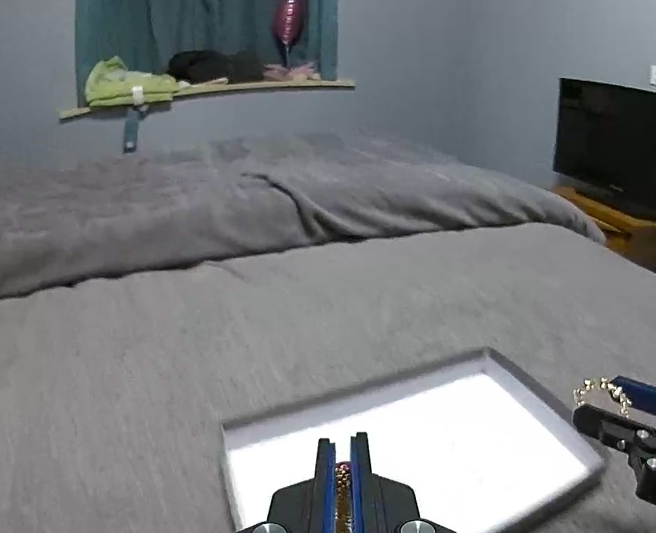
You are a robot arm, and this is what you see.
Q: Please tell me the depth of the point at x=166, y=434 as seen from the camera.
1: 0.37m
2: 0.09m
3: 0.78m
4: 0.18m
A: 1: 0.37m
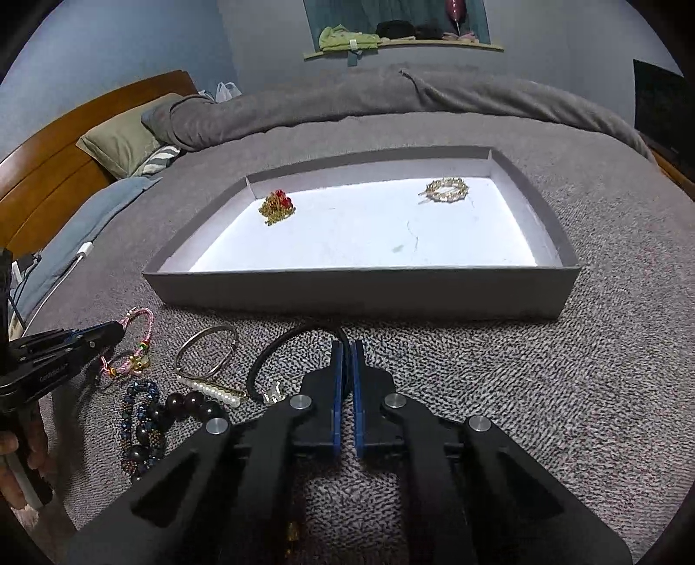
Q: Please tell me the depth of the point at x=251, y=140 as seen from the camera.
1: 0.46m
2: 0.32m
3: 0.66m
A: 3: 0.66m
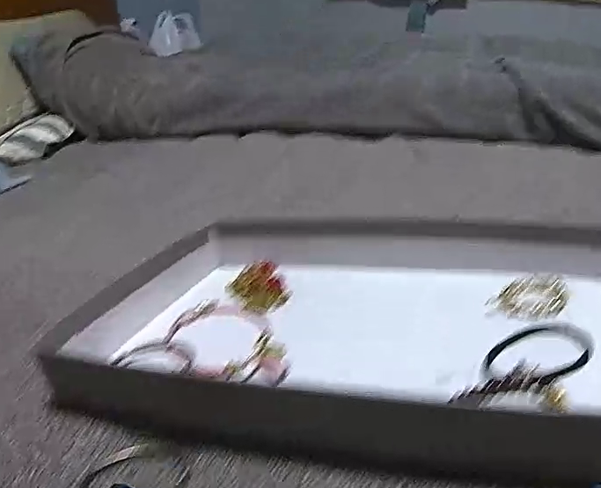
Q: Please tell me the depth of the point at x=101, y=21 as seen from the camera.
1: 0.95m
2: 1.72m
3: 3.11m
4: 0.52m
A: 2: 1.72m
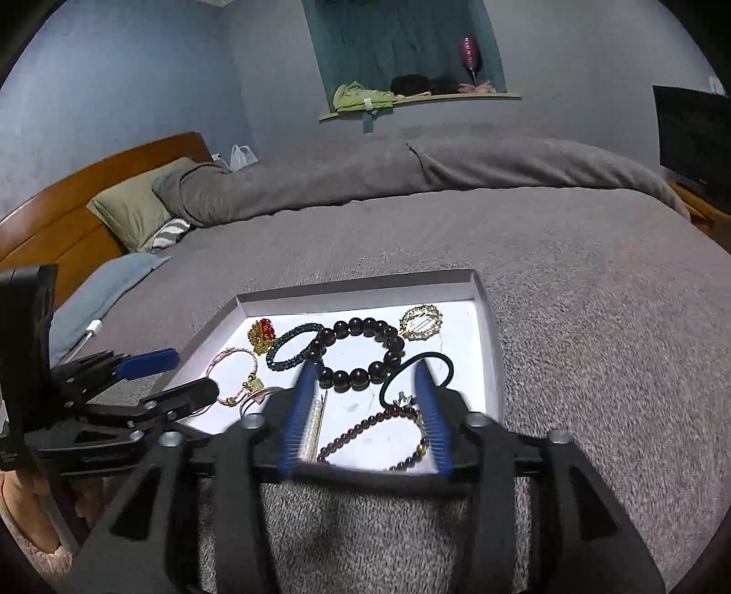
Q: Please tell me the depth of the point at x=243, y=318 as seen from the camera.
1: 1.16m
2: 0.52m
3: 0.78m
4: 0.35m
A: 4: 0.35m
